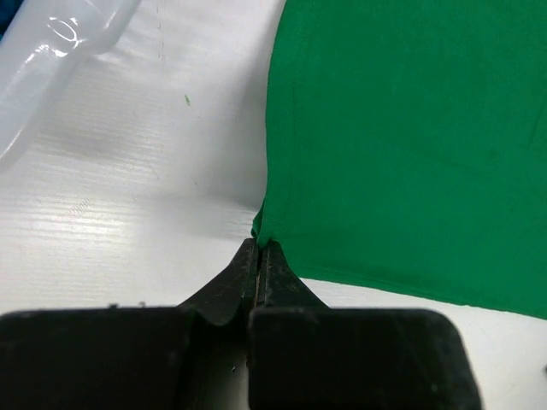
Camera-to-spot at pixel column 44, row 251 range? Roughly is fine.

approximately 18cm

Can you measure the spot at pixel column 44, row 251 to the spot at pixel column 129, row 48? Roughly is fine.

approximately 12cm

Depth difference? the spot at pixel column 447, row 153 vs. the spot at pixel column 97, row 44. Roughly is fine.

approximately 6cm

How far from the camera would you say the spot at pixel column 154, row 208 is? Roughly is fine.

approximately 19cm

